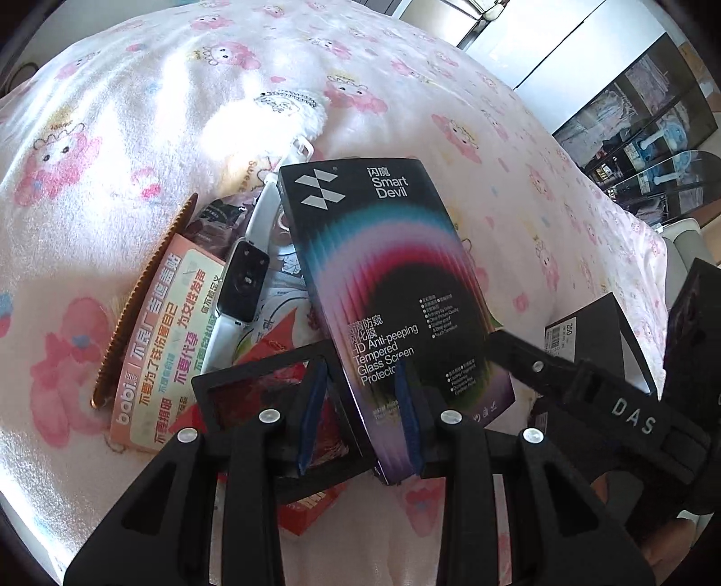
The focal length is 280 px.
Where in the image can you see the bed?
[158, 90]

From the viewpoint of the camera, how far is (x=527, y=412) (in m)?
0.217

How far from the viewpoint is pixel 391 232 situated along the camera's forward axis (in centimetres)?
15.3

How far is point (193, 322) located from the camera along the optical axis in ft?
0.385

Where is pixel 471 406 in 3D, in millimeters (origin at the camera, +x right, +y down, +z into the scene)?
(63, 63, 138)

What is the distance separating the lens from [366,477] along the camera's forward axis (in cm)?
12.9

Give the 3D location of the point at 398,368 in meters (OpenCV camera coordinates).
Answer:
(0.016, 0.030, 0.110)

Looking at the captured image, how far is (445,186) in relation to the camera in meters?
0.261

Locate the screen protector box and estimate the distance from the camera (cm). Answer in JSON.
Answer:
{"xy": [387, 292], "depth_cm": 14.1}

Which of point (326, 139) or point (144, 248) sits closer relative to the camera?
point (144, 248)

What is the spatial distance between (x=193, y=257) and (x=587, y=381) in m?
0.182

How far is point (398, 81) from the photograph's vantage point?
32.6 cm

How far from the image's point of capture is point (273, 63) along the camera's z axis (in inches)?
8.67

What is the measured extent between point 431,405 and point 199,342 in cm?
10.7

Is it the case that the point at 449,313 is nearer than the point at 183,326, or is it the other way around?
the point at 183,326

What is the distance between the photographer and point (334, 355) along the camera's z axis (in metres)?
0.126

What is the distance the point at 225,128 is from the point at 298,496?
222 mm

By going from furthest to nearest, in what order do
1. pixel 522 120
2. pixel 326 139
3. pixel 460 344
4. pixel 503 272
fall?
pixel 522 120 > pixel 503 272 > pixel 326 139 > pixel 460 344

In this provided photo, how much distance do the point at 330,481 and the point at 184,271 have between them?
12.0 centimetres
